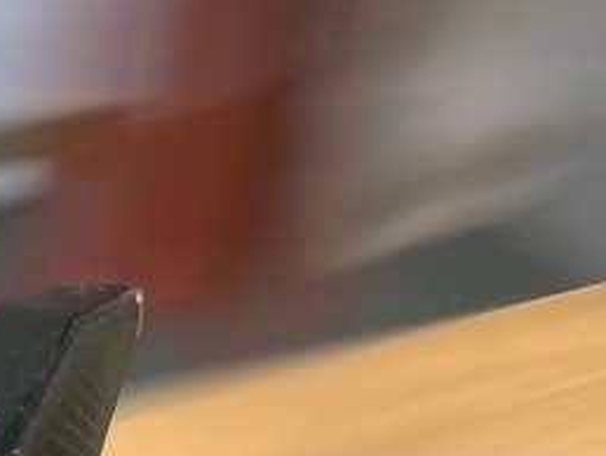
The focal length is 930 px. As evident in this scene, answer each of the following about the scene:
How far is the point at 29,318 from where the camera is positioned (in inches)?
3.22

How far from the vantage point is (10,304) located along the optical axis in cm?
8.6

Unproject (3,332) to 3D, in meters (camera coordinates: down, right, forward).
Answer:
(0.009, -0.025, 0.079)

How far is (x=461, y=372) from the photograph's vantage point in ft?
0.701

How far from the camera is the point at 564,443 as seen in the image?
0.662ft

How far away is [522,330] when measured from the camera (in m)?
0.225

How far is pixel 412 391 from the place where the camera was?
0.208 metres

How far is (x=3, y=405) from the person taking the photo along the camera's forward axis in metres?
0.070

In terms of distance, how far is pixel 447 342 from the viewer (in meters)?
0.220

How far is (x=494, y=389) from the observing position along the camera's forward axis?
0.211 meters

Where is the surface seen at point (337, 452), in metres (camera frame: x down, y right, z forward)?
(0.047, 0.007, 0.191)
